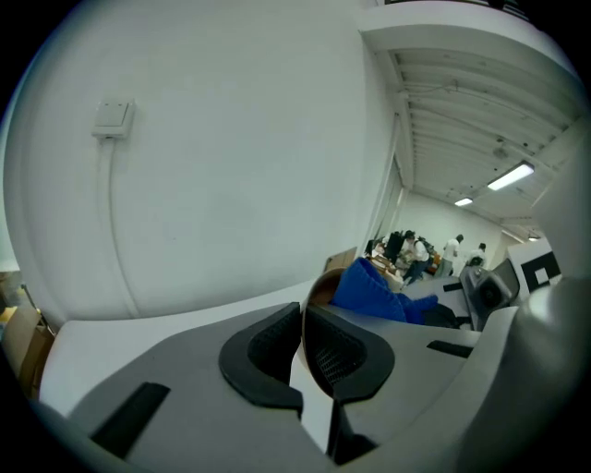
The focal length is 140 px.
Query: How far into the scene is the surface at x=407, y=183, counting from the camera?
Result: 139.1 inches.
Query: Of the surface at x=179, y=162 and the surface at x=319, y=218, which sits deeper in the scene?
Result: The surface at x=319, y=218.
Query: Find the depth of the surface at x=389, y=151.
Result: 52.6 inches.
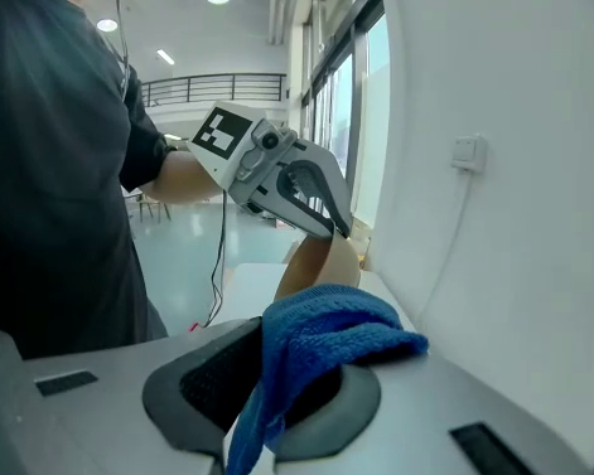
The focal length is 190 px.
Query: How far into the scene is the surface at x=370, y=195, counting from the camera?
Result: 60.3 inches.
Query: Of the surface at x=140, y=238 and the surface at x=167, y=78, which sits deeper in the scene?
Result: The surface at x=167, y=78.
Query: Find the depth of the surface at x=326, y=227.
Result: 6.9 inches.
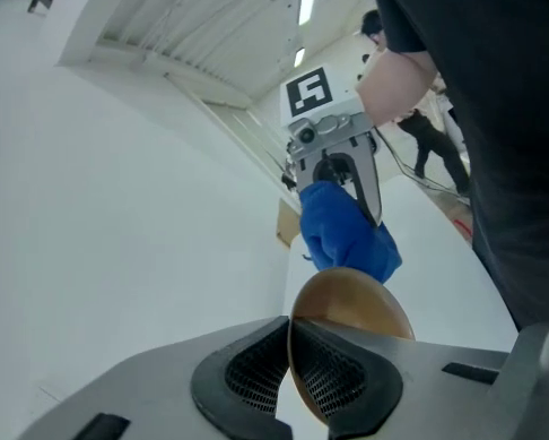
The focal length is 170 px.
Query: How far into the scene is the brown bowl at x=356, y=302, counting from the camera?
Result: 5.0 inches.
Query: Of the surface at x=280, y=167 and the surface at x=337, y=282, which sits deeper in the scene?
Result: The surface at x=280, y=167.
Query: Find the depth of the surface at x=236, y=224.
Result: 35.0 inches.
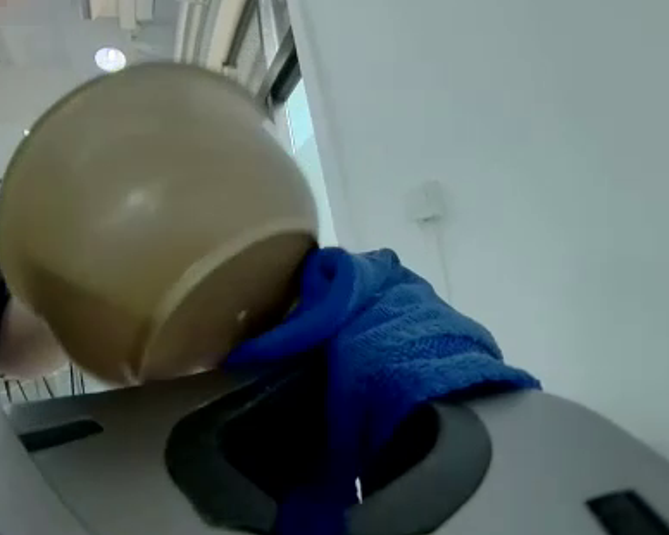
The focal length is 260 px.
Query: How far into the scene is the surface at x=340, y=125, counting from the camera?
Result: 30.0 inches.
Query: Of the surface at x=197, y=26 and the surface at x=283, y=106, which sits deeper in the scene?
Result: The surface at x=197, y=26.
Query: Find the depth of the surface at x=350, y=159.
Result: 29.9 inches.
